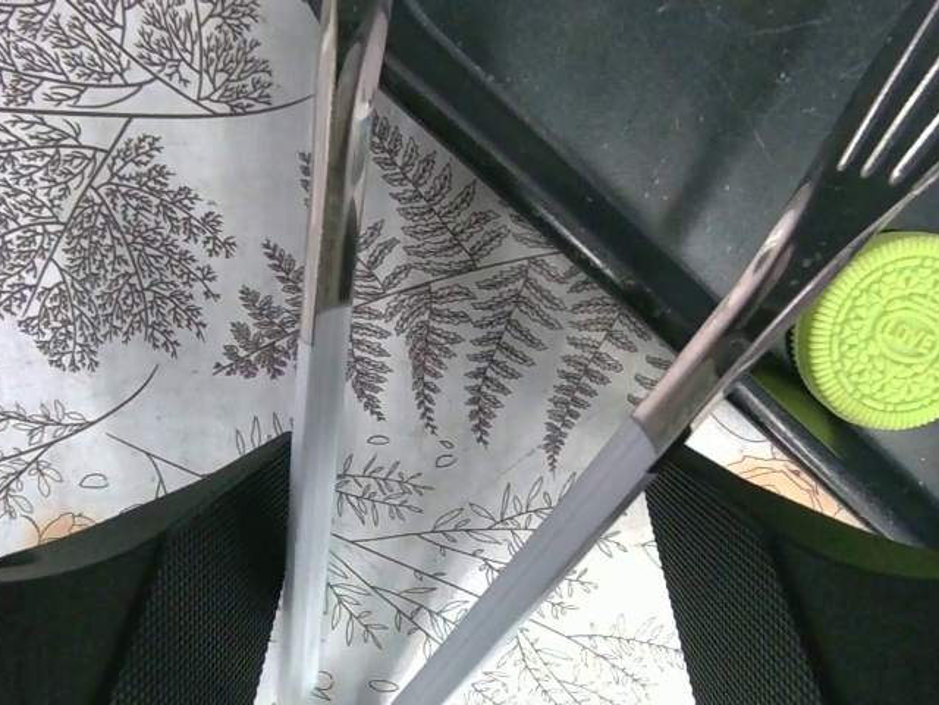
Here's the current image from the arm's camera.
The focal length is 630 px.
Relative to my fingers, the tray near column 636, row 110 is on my right.
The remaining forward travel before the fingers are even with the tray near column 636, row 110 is 1.7in.
